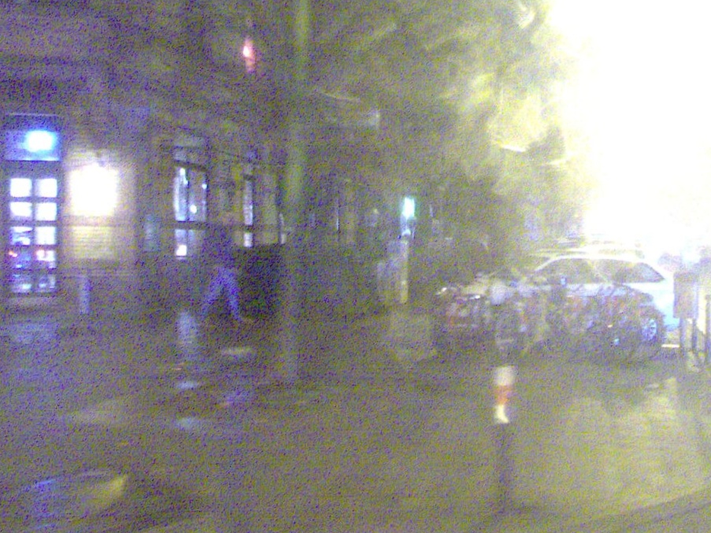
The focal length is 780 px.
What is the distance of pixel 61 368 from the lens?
27.8ft

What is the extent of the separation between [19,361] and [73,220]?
20.3ft

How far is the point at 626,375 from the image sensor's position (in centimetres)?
916

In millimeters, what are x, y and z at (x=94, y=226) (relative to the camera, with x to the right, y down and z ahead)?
(-4981, -734, 14652)

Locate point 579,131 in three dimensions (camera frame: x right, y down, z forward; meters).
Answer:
(20.44, -11.93, 72.43)

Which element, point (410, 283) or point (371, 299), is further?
point (410, 283)

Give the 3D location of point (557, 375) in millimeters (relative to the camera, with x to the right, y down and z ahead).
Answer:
(2289, 1193, 9010)

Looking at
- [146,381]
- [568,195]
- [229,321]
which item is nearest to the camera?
[146,381]

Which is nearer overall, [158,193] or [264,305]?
[264,305]

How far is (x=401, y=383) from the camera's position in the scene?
8293 mm

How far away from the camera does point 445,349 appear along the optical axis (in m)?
10.6

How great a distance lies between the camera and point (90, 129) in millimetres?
14474

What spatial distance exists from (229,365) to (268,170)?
41.2ft

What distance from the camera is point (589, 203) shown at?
255 feet

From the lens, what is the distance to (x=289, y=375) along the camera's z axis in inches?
286

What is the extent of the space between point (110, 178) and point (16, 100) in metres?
2.17

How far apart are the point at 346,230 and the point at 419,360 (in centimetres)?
1797

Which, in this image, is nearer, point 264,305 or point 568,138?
point 264,305

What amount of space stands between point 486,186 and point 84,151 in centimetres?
3391

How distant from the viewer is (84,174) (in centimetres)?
1457

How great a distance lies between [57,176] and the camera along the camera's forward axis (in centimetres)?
1468

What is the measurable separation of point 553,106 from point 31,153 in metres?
64.8

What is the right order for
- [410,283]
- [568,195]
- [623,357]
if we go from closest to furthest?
[623,357] < [410,283] < [568,195]
